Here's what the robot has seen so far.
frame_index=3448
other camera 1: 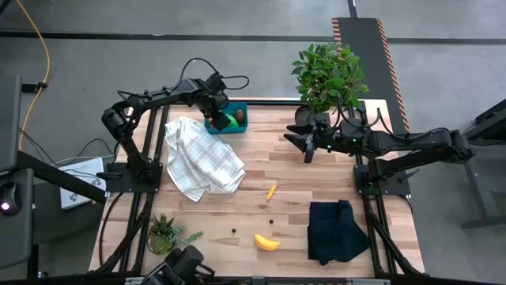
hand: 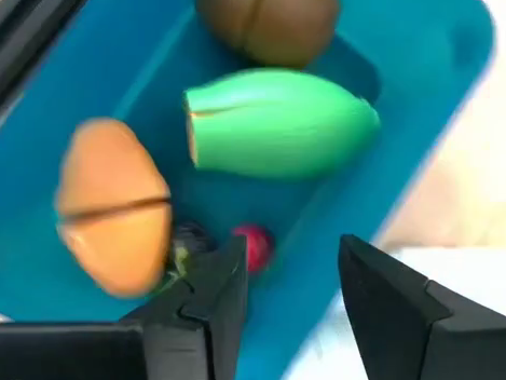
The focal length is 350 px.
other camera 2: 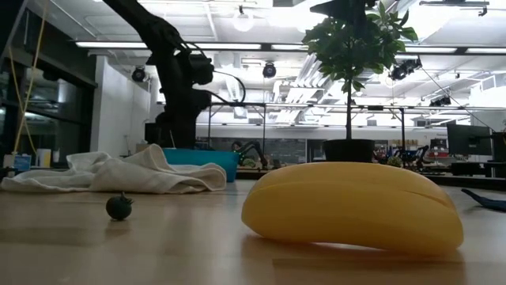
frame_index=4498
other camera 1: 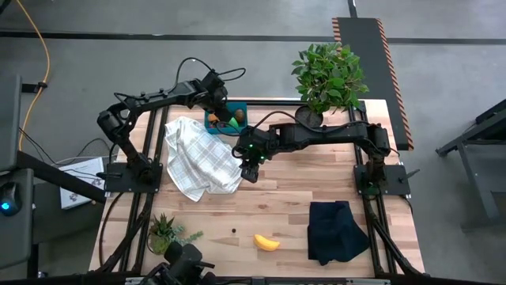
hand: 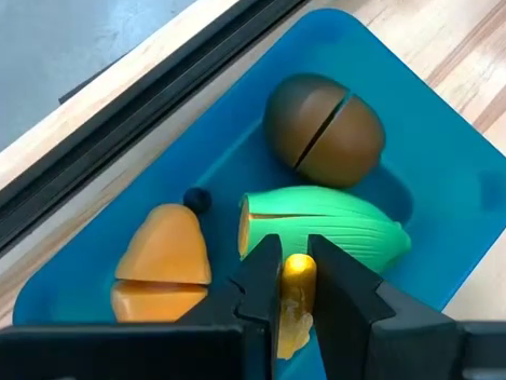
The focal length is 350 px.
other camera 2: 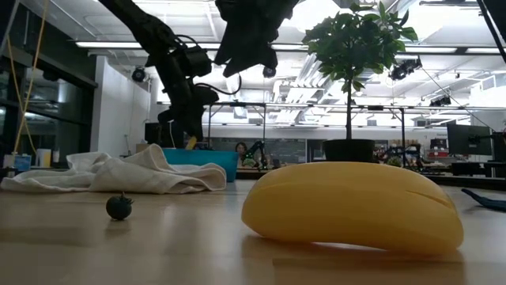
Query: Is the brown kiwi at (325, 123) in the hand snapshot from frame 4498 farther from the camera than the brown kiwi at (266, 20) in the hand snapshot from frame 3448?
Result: yes
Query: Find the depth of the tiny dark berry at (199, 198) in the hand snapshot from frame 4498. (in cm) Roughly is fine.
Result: ~20 cm
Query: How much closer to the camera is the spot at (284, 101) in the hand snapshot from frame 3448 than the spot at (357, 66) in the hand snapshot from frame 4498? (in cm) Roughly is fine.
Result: 2 cm
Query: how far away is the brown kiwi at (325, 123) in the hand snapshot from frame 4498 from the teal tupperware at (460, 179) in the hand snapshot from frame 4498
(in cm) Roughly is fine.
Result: ~8 cm
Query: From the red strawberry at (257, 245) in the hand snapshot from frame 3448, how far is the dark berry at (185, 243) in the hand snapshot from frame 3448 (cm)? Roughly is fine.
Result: ~3 cm
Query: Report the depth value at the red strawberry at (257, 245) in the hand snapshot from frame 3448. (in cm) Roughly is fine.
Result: ~17 cm
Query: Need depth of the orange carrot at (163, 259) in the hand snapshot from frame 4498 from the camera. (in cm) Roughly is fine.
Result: ~16 cm
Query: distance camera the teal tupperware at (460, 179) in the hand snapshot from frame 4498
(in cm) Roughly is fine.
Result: ~17 cm
